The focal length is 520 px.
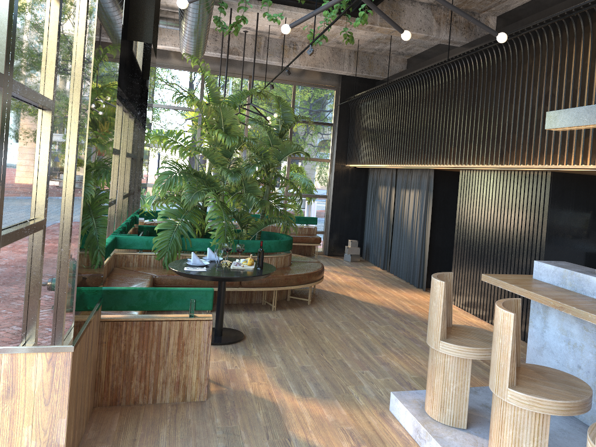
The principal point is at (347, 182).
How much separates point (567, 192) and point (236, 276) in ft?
12.6

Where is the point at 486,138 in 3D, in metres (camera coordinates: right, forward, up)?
(1.69, 6.26, 0.53)

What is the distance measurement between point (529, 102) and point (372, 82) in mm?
6396

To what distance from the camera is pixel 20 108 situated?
2.63 meters

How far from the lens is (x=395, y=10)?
7506 mm

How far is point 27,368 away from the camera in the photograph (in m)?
2.67

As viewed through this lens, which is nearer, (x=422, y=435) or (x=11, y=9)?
(x=11, y=9)

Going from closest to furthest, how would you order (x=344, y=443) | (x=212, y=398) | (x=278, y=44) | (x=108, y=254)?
1. (x=344, y=443)
2. (x=212, y=398)
3. (x=108, y=254)
4. (x=278, y=44)

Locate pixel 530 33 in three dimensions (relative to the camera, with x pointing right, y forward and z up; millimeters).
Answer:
(1937, 5470, 1574)

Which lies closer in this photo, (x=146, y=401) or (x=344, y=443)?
(x=344, y=443)

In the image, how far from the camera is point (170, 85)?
10.6 meters

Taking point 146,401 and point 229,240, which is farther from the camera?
point 229,240

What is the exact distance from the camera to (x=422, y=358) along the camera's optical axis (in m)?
5.25

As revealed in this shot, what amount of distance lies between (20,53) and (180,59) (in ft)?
27.4

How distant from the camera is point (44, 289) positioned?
2.69m

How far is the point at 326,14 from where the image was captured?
6.13 metres

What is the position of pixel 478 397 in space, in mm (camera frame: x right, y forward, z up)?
(1024, 4034, -1679)

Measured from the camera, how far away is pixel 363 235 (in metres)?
11.7

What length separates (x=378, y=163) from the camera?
31.9ft

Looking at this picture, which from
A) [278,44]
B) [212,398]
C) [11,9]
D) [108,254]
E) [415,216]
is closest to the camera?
[11,9]

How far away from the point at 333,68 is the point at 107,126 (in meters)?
7.72

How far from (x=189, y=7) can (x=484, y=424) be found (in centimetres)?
498

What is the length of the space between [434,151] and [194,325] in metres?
4.71
